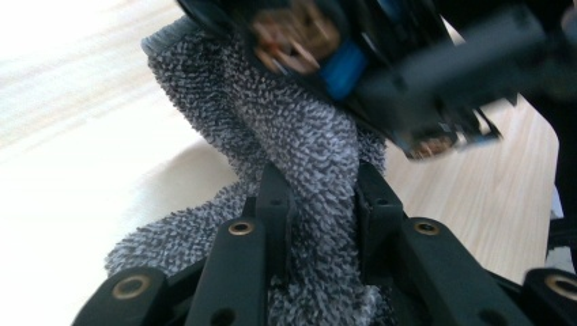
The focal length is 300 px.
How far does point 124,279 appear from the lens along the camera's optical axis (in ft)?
0.188

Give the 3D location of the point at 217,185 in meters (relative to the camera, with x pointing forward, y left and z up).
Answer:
(0.164, 0.040, -0.012)

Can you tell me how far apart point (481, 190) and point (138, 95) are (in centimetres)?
28.0

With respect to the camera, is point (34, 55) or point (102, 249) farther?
point (34, 55)

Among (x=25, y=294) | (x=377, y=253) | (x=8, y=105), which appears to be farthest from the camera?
(x=8, y=105)

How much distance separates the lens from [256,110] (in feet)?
0.289

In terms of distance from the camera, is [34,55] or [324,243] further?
[34,55]

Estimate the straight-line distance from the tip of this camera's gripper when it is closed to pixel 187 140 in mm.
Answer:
88

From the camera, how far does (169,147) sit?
16.2 centimetres

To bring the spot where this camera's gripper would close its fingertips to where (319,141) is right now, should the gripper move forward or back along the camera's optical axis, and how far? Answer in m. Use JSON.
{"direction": "back", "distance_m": 0.032}

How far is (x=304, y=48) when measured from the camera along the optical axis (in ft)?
0.212

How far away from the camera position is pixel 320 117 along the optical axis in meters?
0.081

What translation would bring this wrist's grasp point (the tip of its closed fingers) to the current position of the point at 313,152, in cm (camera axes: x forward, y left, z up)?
(-3.2, 0.3, 1.0)

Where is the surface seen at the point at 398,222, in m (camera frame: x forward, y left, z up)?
(0.073, -0.027, -0.015)

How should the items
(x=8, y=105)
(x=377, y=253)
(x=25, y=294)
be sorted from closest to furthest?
(x=377, y=253)
(x=25, y=294)
(x=8, y=105)

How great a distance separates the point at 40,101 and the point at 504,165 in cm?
37.0

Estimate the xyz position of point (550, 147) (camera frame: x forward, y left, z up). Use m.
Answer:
(0.350, -0.312, 0.019)

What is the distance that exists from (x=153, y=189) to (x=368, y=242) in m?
0.117

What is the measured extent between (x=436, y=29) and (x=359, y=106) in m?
0.031

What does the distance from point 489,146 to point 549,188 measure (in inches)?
3.48

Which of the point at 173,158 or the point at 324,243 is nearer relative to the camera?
the point at 324,243

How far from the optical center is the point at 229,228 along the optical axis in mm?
70

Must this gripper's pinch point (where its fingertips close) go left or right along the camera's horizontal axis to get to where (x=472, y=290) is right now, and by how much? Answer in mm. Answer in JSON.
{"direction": "right", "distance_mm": 23}

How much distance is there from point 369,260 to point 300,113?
43mm

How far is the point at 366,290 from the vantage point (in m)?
0.080

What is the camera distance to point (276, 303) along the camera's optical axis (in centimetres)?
8.3

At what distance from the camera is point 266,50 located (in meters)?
0.068
